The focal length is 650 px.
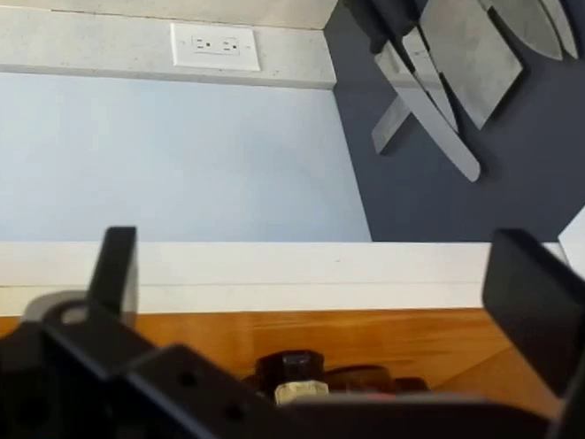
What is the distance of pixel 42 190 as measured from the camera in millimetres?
724

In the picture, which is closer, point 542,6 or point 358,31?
point 542,6

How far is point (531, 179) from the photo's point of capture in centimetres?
58.1

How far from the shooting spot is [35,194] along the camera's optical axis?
72.0 centimetres

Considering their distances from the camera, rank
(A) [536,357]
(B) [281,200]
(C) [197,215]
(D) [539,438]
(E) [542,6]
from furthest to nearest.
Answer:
(B) [281,200]
(C) [197,215]
(E) [542,6]
(A) [536,357]
(D) [539,438]

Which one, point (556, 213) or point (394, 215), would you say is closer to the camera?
point (556, 213)

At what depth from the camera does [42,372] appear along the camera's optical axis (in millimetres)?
107

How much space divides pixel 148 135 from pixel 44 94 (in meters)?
0.143

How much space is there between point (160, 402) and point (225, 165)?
750mm

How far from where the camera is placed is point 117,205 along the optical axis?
0.749 meters

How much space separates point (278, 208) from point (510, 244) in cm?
66.8

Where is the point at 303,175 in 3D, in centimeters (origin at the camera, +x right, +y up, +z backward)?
(1.2, 5.8, -86.0)

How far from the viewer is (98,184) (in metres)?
0.752

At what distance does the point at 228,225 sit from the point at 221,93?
202 mm

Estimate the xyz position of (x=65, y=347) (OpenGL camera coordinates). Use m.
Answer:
(-0.037, -0.021, -0.104)

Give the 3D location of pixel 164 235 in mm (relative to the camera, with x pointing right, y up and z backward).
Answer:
(-151, -20, -752)

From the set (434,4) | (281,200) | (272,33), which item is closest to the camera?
(434,4)

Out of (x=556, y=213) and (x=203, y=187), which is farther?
(x=203, y=187)

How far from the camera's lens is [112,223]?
73.6 cm

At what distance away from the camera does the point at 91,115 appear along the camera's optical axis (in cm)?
79.3

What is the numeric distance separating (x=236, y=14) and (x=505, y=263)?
32.17 inches

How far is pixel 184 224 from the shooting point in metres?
0.769

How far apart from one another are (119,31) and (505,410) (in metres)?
0.846
